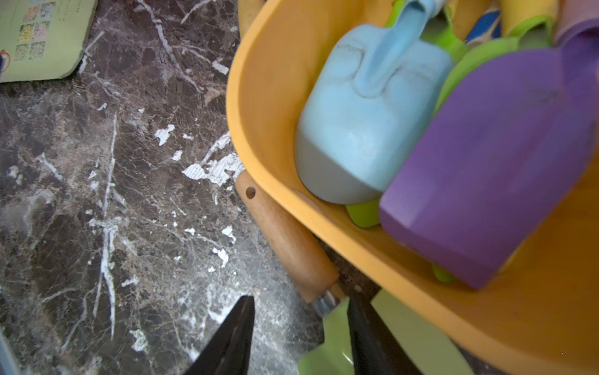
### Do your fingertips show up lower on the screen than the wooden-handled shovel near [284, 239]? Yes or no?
yes

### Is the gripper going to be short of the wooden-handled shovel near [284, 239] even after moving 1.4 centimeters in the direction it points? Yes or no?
yes

